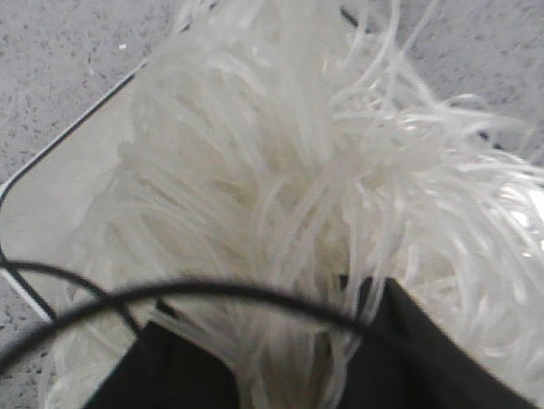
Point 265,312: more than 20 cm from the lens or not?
No.
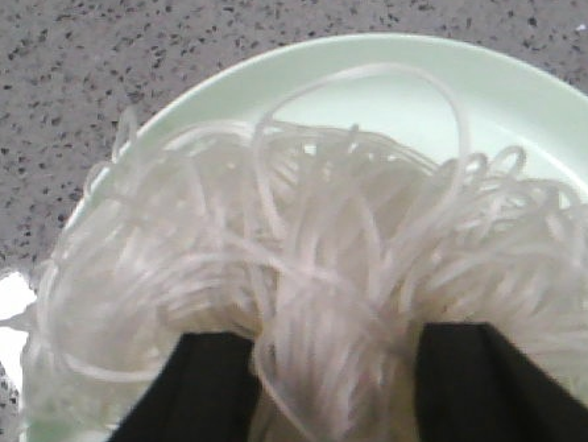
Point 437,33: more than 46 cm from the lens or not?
No.
